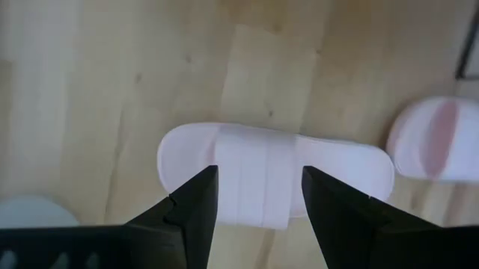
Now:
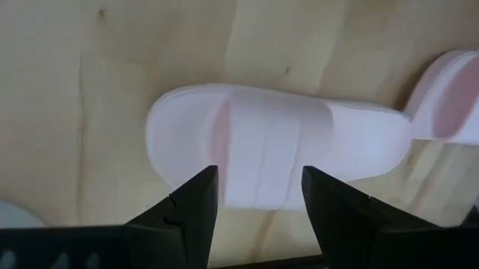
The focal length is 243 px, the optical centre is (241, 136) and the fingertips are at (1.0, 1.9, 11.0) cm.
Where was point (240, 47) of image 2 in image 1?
[231, 96]
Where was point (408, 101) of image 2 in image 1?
[387, 140]
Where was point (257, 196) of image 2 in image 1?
[244, 211]
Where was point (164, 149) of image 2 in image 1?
[170, 169]
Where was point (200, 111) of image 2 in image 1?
[198, 140]
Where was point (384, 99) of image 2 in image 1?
[365, 138]
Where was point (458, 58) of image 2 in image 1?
[427, 103]
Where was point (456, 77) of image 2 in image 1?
[432, 119]
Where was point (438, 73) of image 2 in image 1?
[408, 116]
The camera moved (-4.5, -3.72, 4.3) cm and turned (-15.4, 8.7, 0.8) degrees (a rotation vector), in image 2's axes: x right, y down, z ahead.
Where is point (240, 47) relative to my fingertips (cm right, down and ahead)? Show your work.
In image 1: (231, 96)
Lens distortion: small
Corrected for the turn = (231, 96) rotated by (15.4, -8.7, -0.8) degrees = (190, 23)
Parallax in x = 190 - 240 = -50 px
Pixels from centre = 190 - 241 = -51 px
Depth = (focal length · move right - pixels from centre · move ahead) / parallax = (243 · (-4.5) - (-51) · 4.3) / (-50) = (-1093.5 - (-219.3)) / (-50) = -874.2 / (-50) = 17.5 cm
Right of the camera = (x - centre x) · depth / focal length = (240 - 241) · 17.5 / 243 = -0.1 cm
Down from the camera = (y - centre y) · depth / focal length = (47 - 136) · 17.5 / 243 = -6.4 cm
Offset = (right, down, depth) - fingertips = (-0.1, -6.4, 17.5) - (1.0, 1.9, 11.0) = (-1.1, -8.3, 6.5) cm
Would closing now pinch that exact spot? no
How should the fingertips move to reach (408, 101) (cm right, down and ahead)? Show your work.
In image 1: (387, 140)
Lens distortion: small
Corrected for the turn = (387, 140) rotated by (15.4, -8.7, -0.8) degrees = (344, 74)
Parallax in x = 344 - 408 = -64 px
Pixels from centre = 344 - 241 = 103 px
Depth = (focal length · move right - pixels from centre · move ahead) / parallax = (243 · (-4.5) - 103 · 4.3) / (-64) = (-1093.5 - 442.9) / (-64) = -1536.4 / (-64) = 24.0 cm
Right of the camera ≈ 16.7 cm
Down from the camera ≈ -3.5 cm
Offset = (right, down, depth) - fingertips = (16.7, -3.5, 24.0) - (1.0, 1.9, 11.0) = (15.7, -5.4, 13.0) cm
Would closing now pinch that exact spot? no
